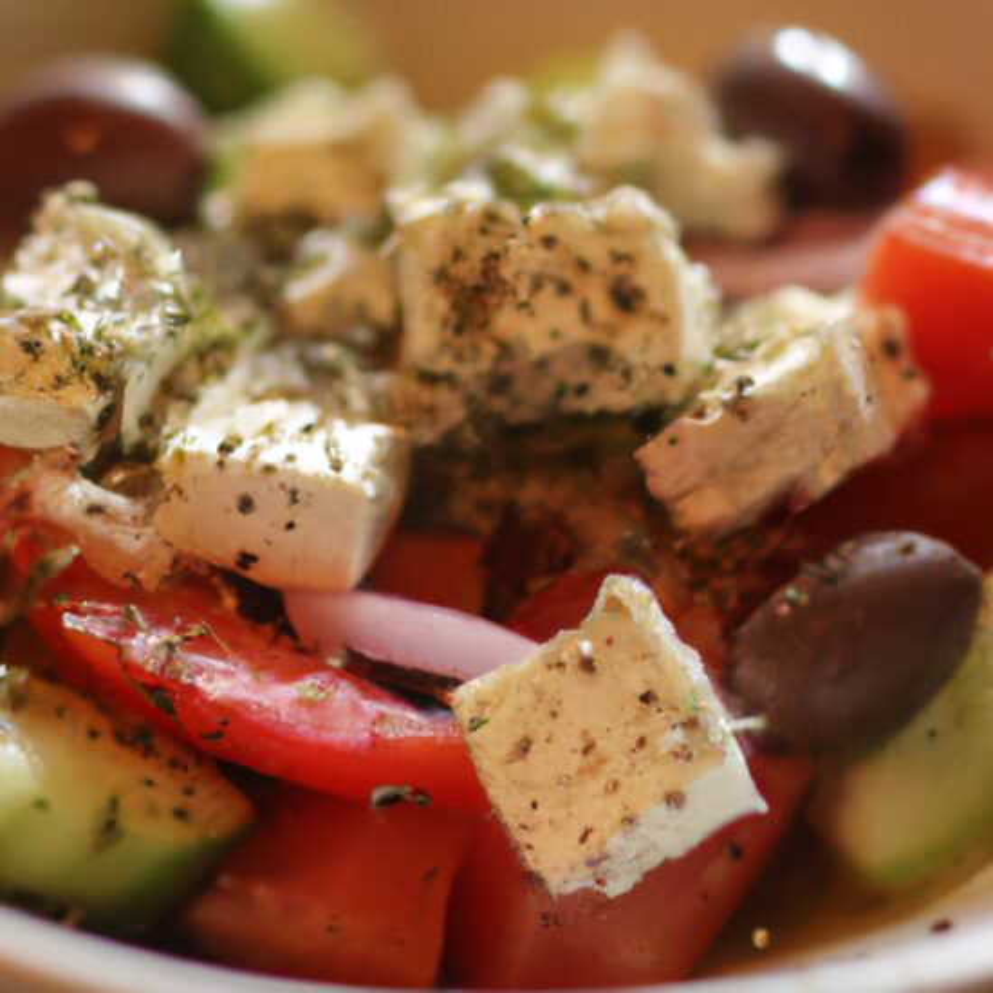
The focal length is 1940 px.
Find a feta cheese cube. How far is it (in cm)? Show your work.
Pixel: (605, 746)
Edges: (605, 580), (623, 890)
Span in the image = sqrt((623 - 605)^2 + (890 - 580)^2) = 311 px
True span ≈ 2.4 cm
Distance from the camera = focal length * true span / span in the image = 1940 * 2.4 / 311 = 15.0 cm
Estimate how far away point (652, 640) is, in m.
0.147
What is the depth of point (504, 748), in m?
0.148
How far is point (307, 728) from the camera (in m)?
0.153
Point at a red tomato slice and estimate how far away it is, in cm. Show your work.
Pixel: (248, 692)
Edges: (38, 605), (482, 797)
Span in the image = sqrt((482 - 38)^2 + (797 - 605)^2) = 484 px
True span ≈ 3.9 cm
Distance from the camera = focal length * true span / span in the image = 1940 * 3.9 / 484 = 15.6 cm
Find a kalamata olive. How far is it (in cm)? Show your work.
Pixel: (858, 640)
Edges: (751, 710), (972, 564)
Span in the image = sqrt((972 - 751)^2 + (710 - 564)^2) = 265 px
True span ≈ 2.2 cm
Distance from the camera = focal length * true span / span in the image = 1940 * 2.2 / 265 = 16.1 cm
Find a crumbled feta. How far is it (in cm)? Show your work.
Pixel: (547, 306)
Edges: (399, 291), (714, 320)
Span in the image = sqrt((714 - 399)^2 + (320 - 291)^2) = 316 px
True span ≈ 2.8 cm
Distance from the camera = focal length * true span / span in the image = 1940 * 2.8 / 316 = 17.2 cm
